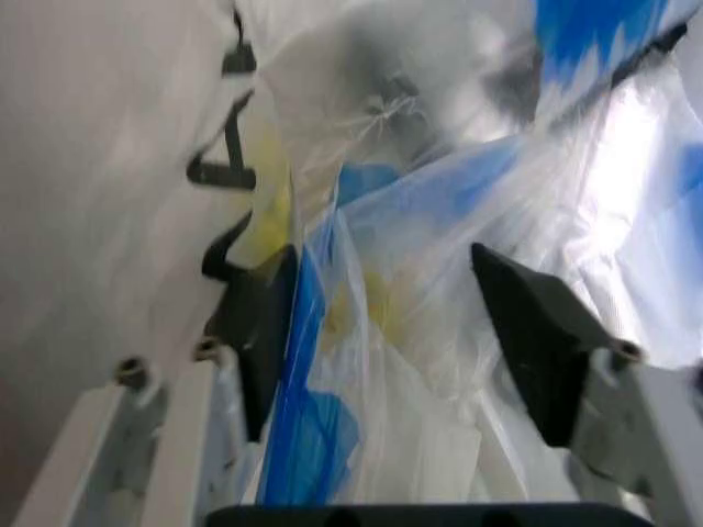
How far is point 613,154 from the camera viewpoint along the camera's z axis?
0.200 metres

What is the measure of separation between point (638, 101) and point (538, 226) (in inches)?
2.95

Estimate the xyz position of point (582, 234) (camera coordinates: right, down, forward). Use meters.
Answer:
(0.131, -0.014, 0.197)

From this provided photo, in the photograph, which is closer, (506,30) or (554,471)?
(554,471)

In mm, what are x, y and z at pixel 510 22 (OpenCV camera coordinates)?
(106, -120, 230)

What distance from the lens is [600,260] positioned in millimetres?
191

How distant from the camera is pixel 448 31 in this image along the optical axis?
23.6cm

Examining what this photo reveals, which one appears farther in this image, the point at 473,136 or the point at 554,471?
the point at 473,136

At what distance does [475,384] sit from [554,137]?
0.122 m

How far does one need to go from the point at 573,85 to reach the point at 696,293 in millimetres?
106

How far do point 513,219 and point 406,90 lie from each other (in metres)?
0.095

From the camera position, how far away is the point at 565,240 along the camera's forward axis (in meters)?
0.200

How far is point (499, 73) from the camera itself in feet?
0.766

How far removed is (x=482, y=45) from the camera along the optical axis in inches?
9.29

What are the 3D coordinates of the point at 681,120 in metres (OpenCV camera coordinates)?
(0.186, -0.062, 0.196)

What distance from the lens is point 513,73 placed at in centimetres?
22.9

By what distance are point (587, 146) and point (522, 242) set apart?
0.056 metres

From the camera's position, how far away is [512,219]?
0.706ft

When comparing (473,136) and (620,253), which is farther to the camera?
(473,136)

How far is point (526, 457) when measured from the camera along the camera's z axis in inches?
7.56

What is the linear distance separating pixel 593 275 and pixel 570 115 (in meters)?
0.075
